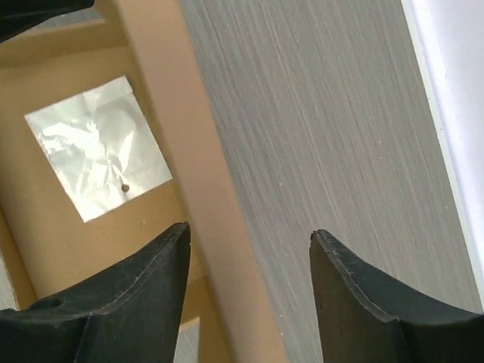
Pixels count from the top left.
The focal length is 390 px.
What lateral direction in this image must the white pouch at (x=96, y=138) travel to become aligned with the gripper? Answer: Right
As pictured, are the gripper fingers to the left or the right of the box at (x=51, y=250)? Answer: Right
